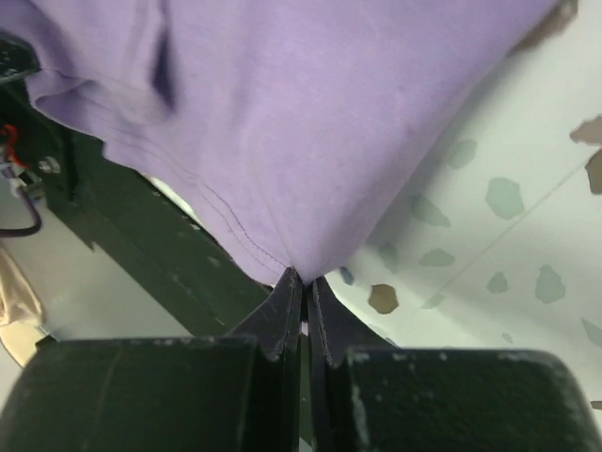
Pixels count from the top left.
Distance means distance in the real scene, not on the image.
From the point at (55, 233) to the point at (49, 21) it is 258 millimeters.
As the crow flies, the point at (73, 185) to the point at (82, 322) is 259 millimeters.
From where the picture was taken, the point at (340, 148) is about 133 millimeters away.
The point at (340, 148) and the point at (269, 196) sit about 39 millimeters from each other.
